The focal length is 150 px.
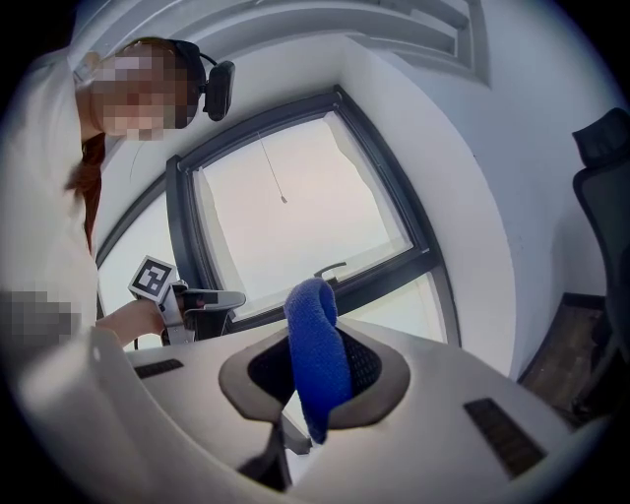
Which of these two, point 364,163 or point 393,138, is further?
point 364,163

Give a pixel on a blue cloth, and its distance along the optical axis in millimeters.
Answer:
(316, 360), 58 millimeters

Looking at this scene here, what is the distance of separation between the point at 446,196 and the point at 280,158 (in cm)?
64.1

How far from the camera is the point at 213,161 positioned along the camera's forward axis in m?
0.575

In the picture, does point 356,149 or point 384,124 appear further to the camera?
point 356,149

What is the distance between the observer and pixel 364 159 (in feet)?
1.822

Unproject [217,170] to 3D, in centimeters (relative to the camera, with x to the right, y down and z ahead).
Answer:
(-48.7, -37.2, 58.8)

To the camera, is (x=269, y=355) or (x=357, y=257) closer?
(x=269, y=355)

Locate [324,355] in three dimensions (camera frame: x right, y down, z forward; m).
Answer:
(0.003, 0.050, 0.060)

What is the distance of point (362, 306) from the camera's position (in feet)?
1.709

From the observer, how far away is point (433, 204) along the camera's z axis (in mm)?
410

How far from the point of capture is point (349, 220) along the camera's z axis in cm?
56.4

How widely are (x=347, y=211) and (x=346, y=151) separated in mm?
278

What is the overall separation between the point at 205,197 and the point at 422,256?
0.954m

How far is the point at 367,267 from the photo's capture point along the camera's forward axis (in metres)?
0.537

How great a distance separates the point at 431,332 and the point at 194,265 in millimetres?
1026

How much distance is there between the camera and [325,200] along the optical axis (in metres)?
0.569

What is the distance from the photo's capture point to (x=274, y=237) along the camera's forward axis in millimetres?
566
